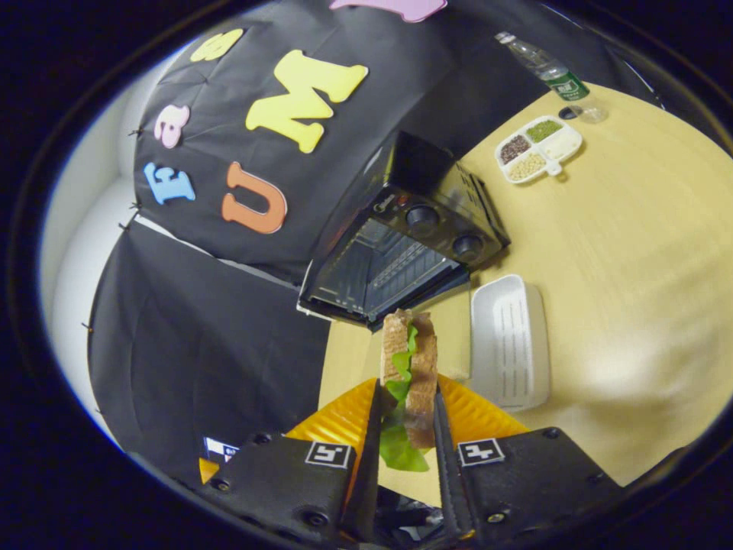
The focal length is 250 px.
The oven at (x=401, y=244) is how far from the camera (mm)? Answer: 533 mm
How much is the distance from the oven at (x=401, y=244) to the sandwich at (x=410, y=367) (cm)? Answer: 43.6 cm
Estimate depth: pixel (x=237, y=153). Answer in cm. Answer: 65.8 cm
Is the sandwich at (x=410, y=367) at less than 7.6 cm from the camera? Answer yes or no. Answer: no
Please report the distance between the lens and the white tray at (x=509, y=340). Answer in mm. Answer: 228 mm
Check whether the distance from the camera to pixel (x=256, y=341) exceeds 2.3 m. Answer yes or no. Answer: no
